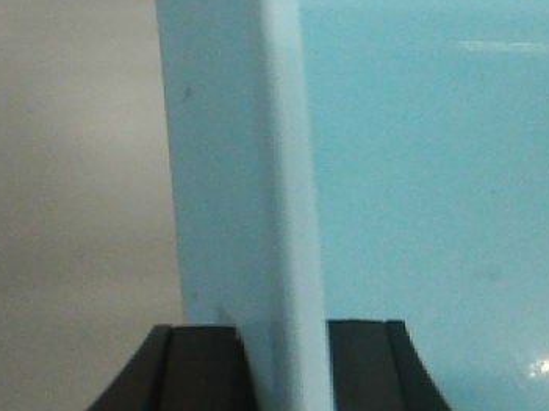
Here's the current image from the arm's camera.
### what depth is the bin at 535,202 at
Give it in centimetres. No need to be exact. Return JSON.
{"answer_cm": 19}

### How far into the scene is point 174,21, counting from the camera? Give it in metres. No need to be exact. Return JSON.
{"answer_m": 0.15}

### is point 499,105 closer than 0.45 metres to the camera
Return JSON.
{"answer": true}

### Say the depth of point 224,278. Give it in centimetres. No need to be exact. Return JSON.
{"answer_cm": 12}

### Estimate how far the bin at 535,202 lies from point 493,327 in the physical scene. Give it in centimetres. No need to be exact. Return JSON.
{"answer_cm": 3}

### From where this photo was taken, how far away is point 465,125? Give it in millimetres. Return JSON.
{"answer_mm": 190}

